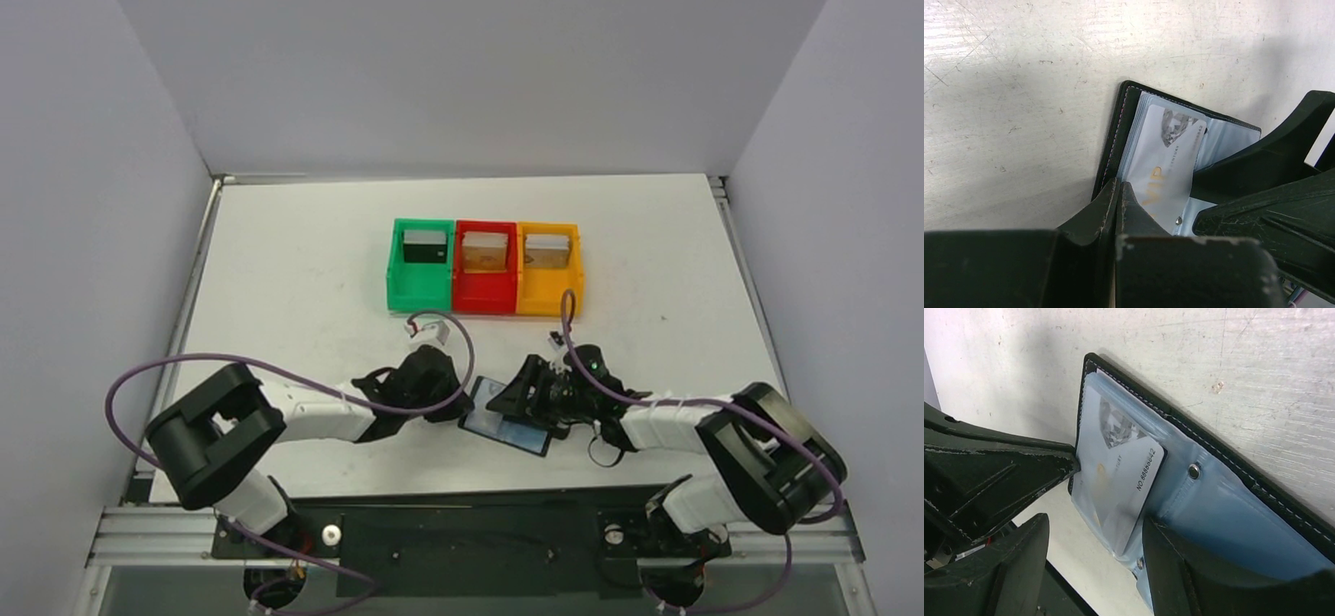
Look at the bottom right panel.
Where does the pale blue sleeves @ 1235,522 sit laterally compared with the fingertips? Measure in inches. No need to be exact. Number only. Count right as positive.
2
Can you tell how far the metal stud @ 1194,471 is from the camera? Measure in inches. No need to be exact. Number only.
4
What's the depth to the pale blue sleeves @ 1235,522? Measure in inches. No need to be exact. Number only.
4
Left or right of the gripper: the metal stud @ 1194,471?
right
